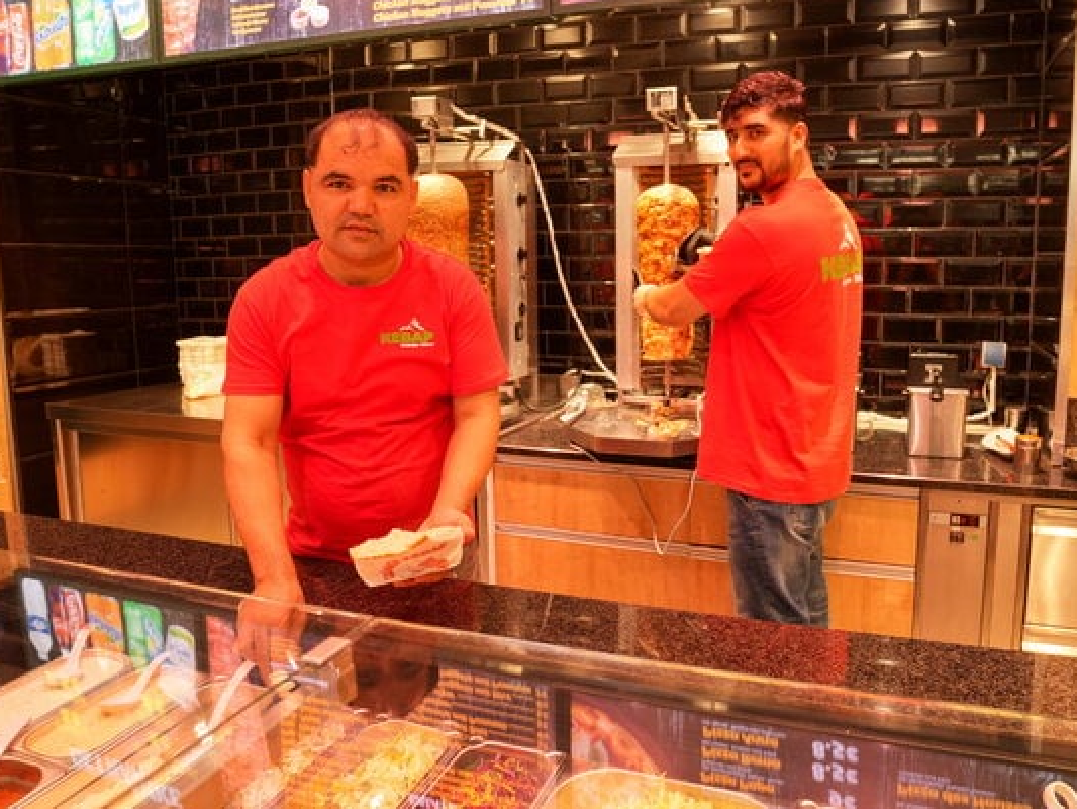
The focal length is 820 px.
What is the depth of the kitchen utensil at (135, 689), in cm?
95.4
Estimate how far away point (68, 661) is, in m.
1.022
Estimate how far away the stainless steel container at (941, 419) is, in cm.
262.3
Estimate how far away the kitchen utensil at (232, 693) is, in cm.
92.1
